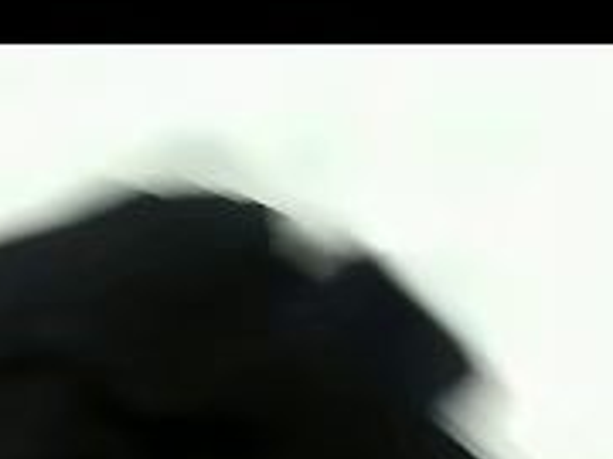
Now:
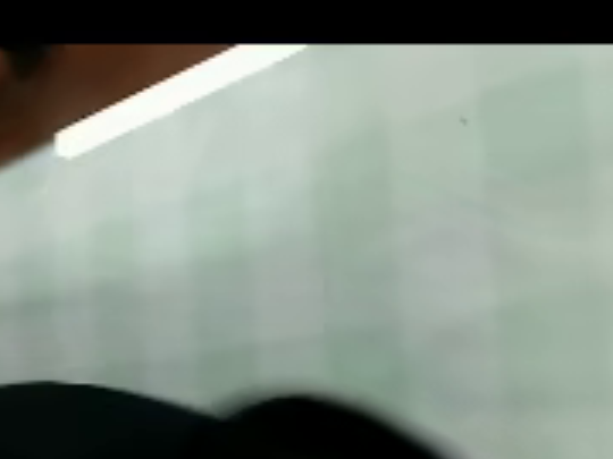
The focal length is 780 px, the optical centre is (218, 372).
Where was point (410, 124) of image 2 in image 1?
out of view
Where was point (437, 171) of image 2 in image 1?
out of view
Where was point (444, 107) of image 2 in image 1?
out of view
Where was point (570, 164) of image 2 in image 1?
out of view
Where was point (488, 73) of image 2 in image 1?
out of view
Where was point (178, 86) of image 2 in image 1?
out of view
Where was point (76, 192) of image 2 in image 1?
out of view
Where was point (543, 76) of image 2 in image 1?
out of view
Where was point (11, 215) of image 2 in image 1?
out of view
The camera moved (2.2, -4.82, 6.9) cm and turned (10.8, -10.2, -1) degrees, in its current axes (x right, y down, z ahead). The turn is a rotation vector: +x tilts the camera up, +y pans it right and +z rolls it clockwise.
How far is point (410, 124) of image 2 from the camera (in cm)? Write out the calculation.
In image 1: out of view, so can't triangulate
Depth by eye ~ 32.7 cm
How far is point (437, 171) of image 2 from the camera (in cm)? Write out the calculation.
In image 1: out of view, so can't triangulate
Depth by eye ~ 31.9 cm
